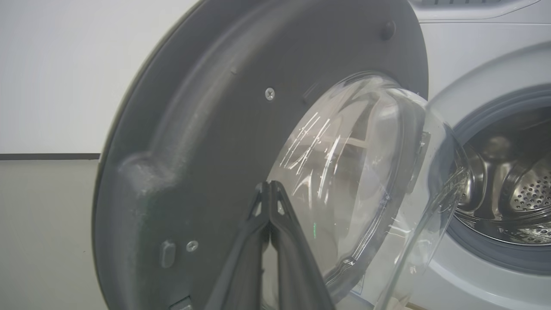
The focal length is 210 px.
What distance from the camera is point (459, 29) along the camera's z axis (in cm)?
31.0

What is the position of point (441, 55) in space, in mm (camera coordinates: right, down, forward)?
(270, -153, 333)

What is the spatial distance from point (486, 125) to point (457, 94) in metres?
0.069

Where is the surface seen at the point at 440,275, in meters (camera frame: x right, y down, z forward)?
(0.342, 0.257, 0.423)

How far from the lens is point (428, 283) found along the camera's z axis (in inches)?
17.32

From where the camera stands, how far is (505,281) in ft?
1.228

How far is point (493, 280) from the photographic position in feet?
1.262

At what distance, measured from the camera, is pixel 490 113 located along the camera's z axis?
0.331 m

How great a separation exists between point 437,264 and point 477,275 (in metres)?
0.070

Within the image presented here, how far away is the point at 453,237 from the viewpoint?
410mm

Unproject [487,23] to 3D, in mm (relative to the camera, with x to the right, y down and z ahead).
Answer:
(310, -186, 289)

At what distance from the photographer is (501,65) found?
304 millimetres

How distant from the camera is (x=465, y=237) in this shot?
39.8 centimetres

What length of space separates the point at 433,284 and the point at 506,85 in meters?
0.404

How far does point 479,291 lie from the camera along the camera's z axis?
39.6 centimetres
